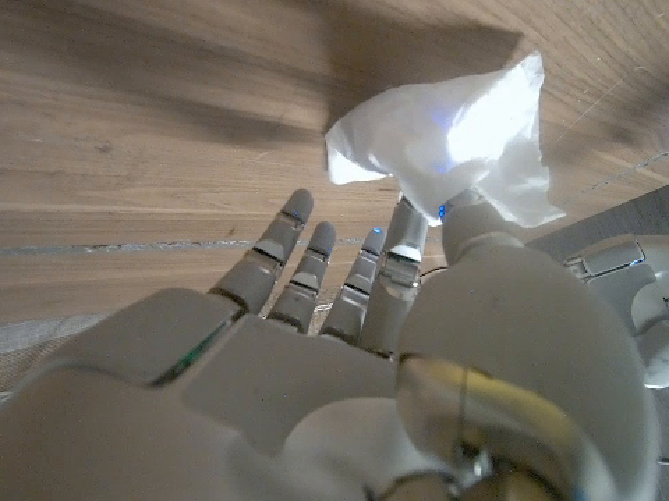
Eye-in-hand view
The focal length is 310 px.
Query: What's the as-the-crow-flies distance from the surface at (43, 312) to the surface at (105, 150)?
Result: Around 36.0 cm
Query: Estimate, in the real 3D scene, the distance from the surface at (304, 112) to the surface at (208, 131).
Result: Around 6.0 cm
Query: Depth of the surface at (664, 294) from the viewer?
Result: Around 26.0 cm
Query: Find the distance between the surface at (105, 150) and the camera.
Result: Around 19.8 cm
